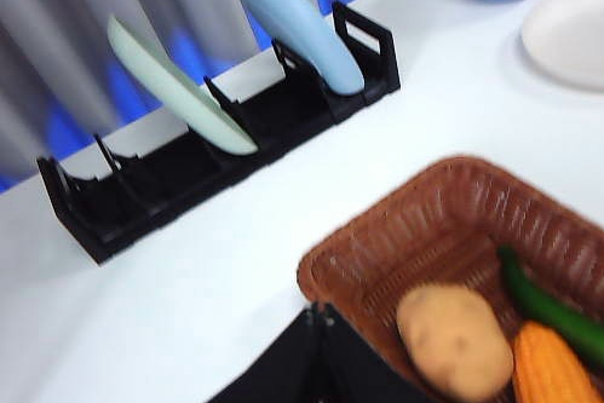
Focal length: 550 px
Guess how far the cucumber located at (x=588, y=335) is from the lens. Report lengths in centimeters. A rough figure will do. around 36 cm
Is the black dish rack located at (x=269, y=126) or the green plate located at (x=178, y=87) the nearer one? the green plate
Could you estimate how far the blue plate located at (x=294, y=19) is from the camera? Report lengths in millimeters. around 533 mm
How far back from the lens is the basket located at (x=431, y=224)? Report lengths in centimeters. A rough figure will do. around 48 cm
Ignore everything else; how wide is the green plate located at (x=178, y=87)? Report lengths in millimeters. around 35 mm
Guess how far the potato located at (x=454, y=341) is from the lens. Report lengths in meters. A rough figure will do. around 0.36 m
